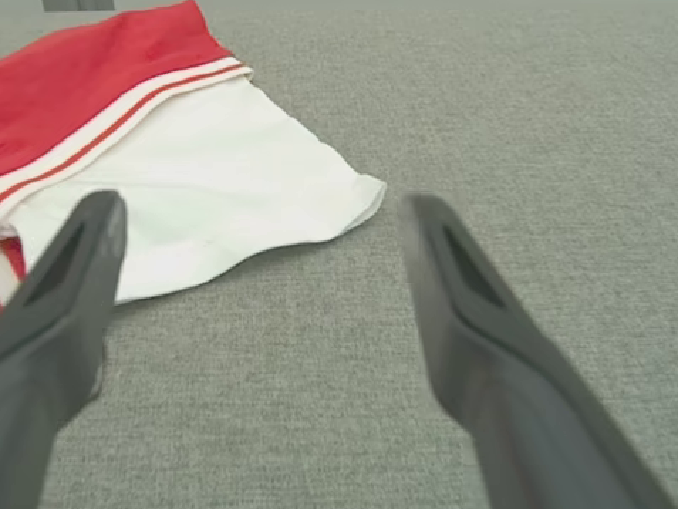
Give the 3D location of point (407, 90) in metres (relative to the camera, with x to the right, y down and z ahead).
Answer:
(0.033, -0.079, 0.337)

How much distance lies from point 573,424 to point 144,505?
141 mm

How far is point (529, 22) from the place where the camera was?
16.63 inches

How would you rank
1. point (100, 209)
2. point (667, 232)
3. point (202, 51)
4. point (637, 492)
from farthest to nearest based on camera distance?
point (202, 51) > point (667, 232) > point (100, 209) > point (637, 492)

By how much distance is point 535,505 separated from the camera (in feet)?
0.233

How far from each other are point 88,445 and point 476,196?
0.166 metres

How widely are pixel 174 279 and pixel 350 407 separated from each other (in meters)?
0.069

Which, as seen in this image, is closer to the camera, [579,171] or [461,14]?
[579,171]

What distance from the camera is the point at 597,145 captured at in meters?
0.314

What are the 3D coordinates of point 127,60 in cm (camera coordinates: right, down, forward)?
(-9.7, -8.8, 30.5)

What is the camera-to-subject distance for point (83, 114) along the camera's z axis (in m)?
0.272

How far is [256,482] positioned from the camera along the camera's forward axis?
0.191m

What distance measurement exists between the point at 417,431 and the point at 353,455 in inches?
0.77

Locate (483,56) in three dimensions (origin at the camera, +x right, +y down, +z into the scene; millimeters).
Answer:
(77, -105, 376)

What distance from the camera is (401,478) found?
196 millimetres

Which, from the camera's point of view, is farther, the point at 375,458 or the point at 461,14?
the point at 461,14

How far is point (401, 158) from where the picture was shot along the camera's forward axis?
29.3cm

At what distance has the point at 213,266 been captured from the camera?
0.235 metres

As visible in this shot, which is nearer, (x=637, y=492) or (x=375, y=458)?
(x=637, y=492)

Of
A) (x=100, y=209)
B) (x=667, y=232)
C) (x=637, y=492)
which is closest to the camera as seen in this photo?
(x=637, y=492)

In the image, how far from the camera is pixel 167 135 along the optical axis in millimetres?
276

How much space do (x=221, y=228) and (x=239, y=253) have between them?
1.1 cm

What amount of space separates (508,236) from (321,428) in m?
0.105
